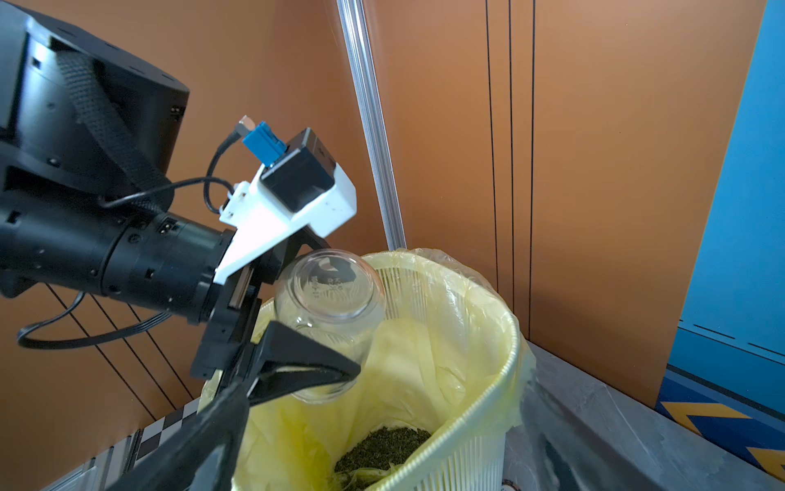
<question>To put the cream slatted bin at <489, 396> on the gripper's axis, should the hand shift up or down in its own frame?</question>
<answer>down</answer>
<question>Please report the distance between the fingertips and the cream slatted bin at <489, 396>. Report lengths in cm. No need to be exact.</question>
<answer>13</answer>
